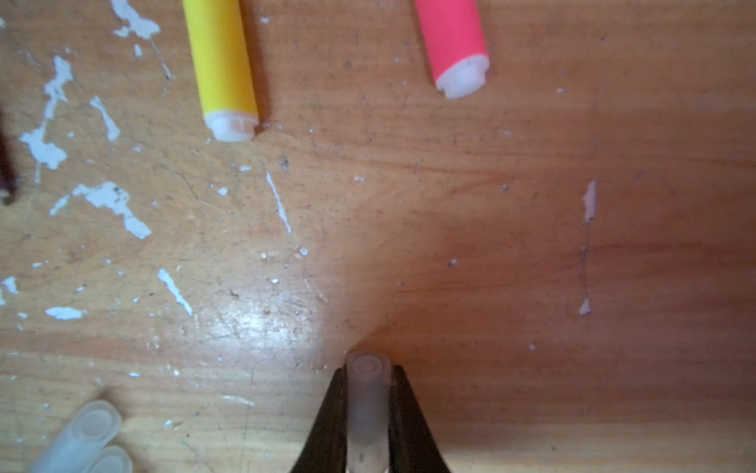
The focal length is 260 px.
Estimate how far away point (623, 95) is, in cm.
8.2
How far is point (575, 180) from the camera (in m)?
0.09
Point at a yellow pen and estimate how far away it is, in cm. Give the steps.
Location: (214, 17)
Opposite edges: (195, 73), (249, 64)
Apparent size = √((249 - 195)² + (73 - 64)²) = 55 px
Actual size ≈ 1.6 cm
Depth = focal length × actual size / apparent size = 260 × 1.6 / 55 = 7.6 cm
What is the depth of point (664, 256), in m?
0.09
